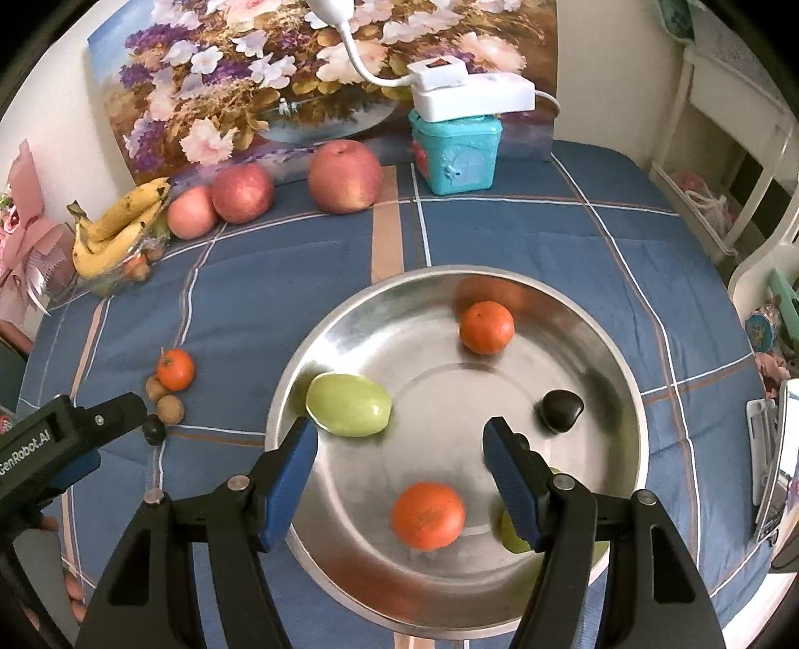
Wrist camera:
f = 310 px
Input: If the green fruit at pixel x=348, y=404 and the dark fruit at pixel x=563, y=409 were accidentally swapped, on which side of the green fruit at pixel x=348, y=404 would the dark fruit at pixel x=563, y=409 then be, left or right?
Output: left
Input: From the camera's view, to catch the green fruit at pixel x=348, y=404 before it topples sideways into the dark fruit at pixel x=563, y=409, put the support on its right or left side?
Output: right
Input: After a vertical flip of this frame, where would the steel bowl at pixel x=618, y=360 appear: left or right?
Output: right
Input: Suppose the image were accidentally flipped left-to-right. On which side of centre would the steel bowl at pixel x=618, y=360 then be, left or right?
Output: left
